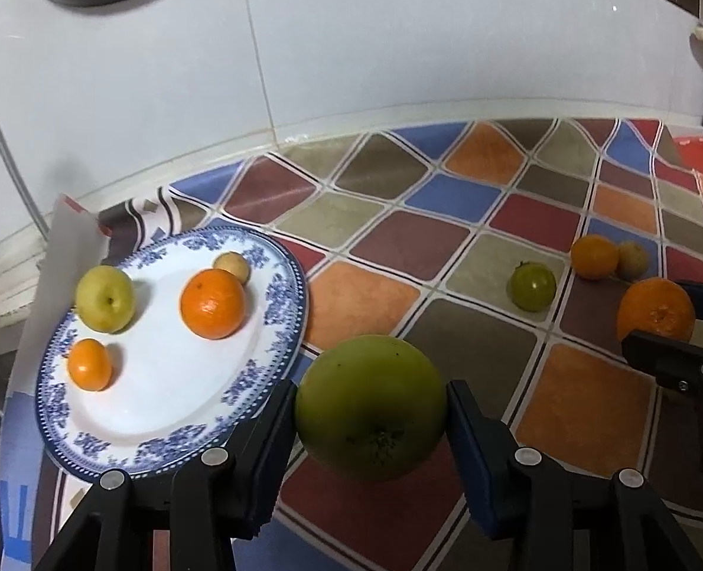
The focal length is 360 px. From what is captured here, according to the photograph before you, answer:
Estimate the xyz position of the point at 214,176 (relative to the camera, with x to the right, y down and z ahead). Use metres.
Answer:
(-0.127, -0.100, 0.309)

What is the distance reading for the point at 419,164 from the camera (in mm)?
330

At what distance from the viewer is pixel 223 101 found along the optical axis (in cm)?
29.2

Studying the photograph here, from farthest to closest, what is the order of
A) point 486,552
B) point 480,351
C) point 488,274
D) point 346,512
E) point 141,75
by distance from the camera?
point 141,75 → point 488,274 → point 480,351 → point 346,512 → point 486,552

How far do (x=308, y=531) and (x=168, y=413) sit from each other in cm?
10.0

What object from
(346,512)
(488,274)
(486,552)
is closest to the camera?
(486,552)

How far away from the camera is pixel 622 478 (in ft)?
0.186

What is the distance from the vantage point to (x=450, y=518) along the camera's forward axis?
0.122m

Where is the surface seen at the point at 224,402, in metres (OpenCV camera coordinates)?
(-0.065, 0.058, 0.169)

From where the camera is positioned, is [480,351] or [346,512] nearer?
[346,512]

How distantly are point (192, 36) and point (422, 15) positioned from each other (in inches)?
8.26

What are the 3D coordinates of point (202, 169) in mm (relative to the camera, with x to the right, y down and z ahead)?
(-143, -111, 316)

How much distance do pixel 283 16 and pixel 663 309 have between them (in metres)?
0.342

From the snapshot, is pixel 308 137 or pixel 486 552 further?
pixel 308 137

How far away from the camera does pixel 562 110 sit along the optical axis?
1.113 ft

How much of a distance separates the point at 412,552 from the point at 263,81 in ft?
1.172

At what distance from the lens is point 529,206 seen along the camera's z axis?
0.277 m

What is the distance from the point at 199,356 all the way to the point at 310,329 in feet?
0.229

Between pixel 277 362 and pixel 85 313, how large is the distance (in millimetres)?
149

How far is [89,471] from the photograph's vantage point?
0.137 metres

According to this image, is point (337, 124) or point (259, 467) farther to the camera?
point (337, 124)

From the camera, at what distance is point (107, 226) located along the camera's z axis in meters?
0.308

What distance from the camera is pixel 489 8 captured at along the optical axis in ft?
0.867
